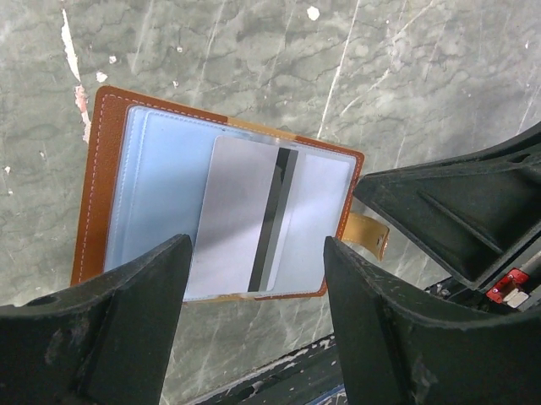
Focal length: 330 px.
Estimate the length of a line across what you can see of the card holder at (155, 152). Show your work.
True span ≈ 17.4 cm
Edge pixels: (84, 183), (385, 227)
Span in pixels = √((385 - 84)² + (227 - 183)²) = 304 px
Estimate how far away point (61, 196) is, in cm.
14.2
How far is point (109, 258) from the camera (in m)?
0.155
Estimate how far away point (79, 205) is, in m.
0.147
